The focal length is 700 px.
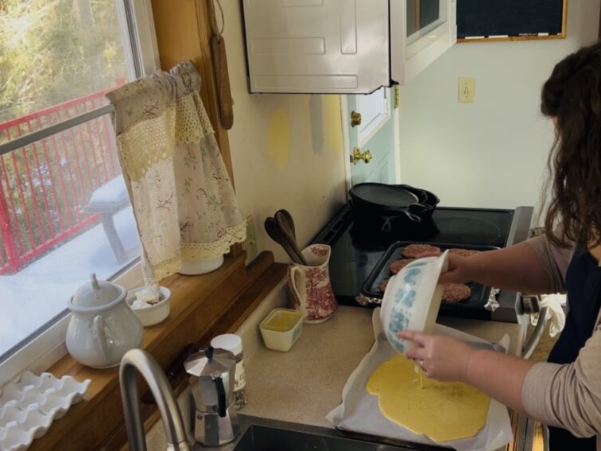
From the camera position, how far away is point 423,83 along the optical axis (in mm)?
3402

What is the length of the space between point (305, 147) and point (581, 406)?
1.17m

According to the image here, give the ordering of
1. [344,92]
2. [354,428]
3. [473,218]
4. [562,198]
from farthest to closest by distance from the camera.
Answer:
[473,218] > [344,92] > [354,428] > [562,198]

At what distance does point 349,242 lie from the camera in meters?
2.05

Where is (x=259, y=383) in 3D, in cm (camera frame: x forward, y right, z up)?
(144, -8, -32)

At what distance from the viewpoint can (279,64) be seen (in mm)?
1565

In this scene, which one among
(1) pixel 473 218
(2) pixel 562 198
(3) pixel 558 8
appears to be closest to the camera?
(2) pixel 562 198

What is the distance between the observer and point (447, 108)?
11.2 ft

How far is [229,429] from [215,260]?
0.39 metres

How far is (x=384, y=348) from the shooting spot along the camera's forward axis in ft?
4.98

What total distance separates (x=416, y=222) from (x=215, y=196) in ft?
2.73

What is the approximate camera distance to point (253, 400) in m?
1.38

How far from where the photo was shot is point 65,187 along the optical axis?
4.08ft

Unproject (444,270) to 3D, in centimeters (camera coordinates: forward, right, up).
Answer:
(131, 27, -9)

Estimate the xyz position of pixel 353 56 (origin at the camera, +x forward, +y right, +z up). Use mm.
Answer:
(1476, 112, 358)

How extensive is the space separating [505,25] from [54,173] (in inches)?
98.4

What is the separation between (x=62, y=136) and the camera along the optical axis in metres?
1.22

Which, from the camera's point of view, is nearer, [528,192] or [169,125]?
[169,125]

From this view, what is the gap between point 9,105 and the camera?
3.60 ft

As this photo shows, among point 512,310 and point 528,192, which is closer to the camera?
point 512,310

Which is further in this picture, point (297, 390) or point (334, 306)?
point (334, 306)

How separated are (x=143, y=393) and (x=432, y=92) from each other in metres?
2.50

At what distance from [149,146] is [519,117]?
2.45 m
